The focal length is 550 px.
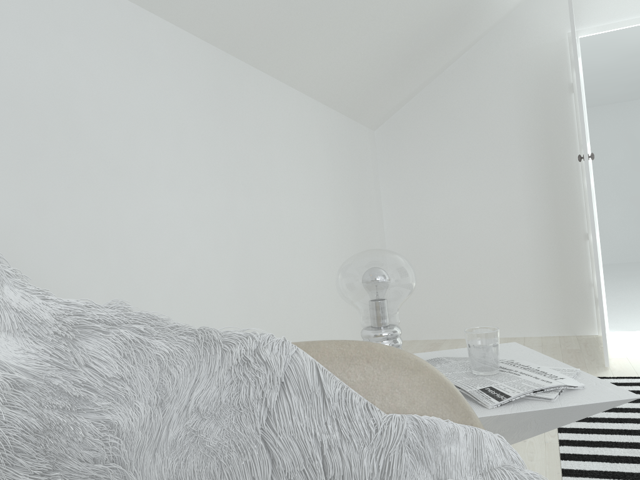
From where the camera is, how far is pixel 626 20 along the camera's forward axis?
11.8 feet

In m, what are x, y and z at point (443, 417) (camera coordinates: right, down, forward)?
(0.18, 0.25, 0.79)

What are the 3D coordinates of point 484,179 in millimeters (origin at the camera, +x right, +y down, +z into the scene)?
(1182, -435, 3994)

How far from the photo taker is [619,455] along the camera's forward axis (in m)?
1.87

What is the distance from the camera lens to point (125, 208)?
1.61 metres

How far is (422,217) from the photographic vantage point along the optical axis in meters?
4.16

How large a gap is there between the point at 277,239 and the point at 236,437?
1.83 m

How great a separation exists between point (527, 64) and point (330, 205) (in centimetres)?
184

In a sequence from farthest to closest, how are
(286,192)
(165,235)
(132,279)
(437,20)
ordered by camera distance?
(437,20) > (286,192) > (165,235) > (132,279)

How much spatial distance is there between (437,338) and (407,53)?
2059 millimetres

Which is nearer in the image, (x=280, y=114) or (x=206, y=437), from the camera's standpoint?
(x=206, y=437)

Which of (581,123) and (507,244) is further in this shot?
(507,244)

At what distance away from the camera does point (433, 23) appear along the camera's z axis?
323cm

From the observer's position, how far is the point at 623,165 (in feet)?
28.3

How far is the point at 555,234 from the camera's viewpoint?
3833 mm

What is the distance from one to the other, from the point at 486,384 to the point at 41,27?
133cm

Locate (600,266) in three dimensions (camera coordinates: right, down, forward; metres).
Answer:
(1.88, 0.18, 3.72)

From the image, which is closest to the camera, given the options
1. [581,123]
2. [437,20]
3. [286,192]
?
[286,192]

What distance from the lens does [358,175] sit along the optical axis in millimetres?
3776

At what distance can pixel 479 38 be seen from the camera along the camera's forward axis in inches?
155

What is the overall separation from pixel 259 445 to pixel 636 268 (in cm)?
828

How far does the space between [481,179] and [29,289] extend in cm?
368

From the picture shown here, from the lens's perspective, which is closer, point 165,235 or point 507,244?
point 165,235
